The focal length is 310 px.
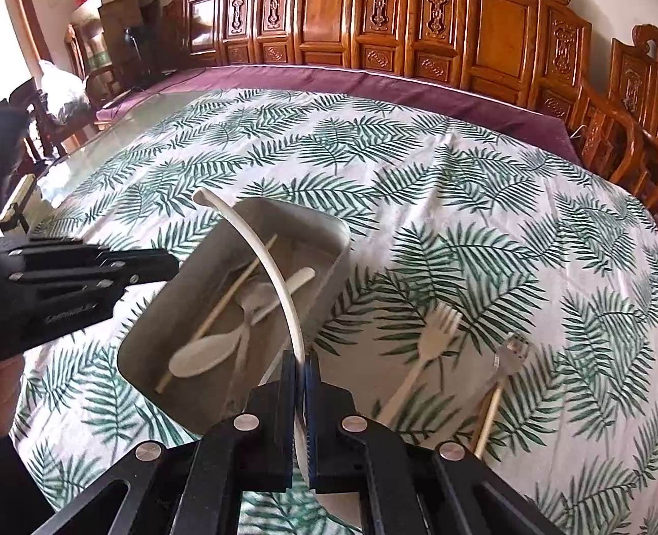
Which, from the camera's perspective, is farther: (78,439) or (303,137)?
(303,137)

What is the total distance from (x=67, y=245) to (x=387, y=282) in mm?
264

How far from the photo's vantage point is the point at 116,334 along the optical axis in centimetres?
26.4

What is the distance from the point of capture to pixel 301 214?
291 mm

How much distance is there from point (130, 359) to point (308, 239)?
19.8 cm

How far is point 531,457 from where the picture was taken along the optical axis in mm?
181

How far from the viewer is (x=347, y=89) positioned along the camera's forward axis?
90.3cm

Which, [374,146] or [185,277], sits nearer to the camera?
[185,277]

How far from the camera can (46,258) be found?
0.129 meters

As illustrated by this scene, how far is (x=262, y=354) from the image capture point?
0.251m

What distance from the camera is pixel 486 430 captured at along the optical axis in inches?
7.82

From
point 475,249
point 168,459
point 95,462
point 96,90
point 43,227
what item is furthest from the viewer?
point 96,90

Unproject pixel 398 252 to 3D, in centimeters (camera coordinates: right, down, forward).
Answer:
(7.1, -1.6, 31.5)

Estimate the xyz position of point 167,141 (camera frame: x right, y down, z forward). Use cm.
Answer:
(-31.0, -25.4, 52.1)

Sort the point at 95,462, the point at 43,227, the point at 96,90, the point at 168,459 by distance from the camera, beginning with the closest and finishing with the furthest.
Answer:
the point at 168,459 < the point at 95,462 < the point at 43,227 < the point at 96,90

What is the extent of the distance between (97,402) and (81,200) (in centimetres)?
40.8

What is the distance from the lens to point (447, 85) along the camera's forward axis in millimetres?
971

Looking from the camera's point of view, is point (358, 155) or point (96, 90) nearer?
point (358, 155)

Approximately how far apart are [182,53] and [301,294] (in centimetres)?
181.9

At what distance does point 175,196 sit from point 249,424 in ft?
1.335

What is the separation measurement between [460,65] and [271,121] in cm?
85.2

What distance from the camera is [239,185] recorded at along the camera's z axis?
1.316 feet

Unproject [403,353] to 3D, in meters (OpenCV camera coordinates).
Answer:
(0.063, 0.071, 0.249)
